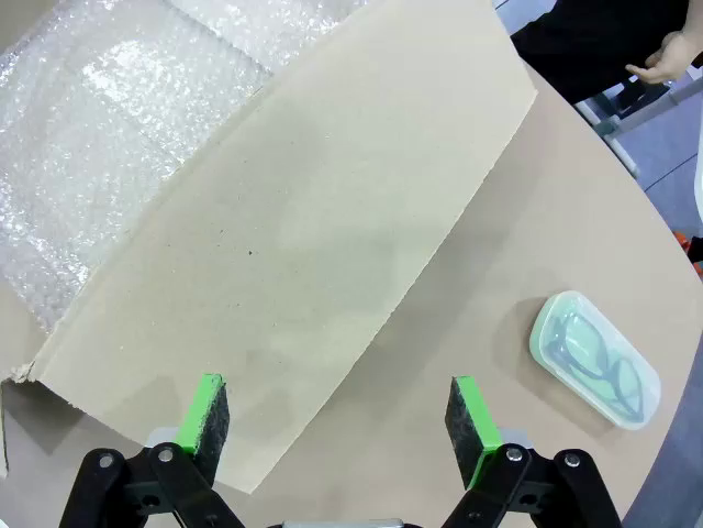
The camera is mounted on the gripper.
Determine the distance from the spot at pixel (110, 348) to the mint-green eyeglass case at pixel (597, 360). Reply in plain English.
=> Between the spot at pixel (110, 348) and the mint-green eyeglass case at pixel (597, 360), the distance is 0.318 m.
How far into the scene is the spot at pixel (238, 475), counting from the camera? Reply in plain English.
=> Along the camera's viewing axis, the spot at pixel (238, 475) is 0.188 m out.
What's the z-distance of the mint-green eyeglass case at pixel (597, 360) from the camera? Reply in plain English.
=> The mint-green eyeglass case at pixel (597, 360) has a depth from the camera of 0.266 m.
